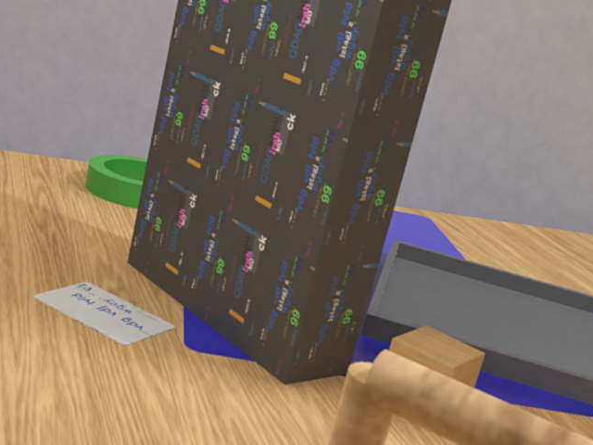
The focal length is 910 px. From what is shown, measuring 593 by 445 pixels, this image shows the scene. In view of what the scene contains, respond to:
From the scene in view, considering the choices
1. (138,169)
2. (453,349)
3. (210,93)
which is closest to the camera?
(453,349)

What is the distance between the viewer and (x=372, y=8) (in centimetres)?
52.0

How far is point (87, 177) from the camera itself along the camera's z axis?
2.905ft

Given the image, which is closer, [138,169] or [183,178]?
[183,178]

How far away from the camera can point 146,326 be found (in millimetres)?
615

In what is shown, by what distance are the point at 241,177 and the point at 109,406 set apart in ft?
0.60

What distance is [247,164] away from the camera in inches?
23.86

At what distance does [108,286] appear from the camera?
66.9 centimetres

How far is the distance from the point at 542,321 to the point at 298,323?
33.2cm

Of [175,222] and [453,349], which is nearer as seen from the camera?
[453,349]

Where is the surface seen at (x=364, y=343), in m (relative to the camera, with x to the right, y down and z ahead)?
(0.051, 0.090, 0.680)

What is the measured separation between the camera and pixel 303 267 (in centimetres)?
56.7

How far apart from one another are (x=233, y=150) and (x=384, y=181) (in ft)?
0.36

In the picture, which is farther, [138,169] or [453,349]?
[138,169]

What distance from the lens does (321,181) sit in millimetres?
554

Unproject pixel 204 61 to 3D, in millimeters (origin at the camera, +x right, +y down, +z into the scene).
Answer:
(-65, -114, 641)

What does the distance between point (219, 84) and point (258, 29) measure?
0.05 metres

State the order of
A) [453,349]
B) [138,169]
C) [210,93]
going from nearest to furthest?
[453,349] < [210,93] < [138,169]

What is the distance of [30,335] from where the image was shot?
1.853 ft

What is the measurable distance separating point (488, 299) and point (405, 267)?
8.5 cm

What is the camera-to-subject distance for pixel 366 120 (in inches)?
21.30

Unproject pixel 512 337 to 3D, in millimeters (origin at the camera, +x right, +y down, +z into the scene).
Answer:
(180, 96, 759)

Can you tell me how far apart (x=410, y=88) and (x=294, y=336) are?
17.0cm
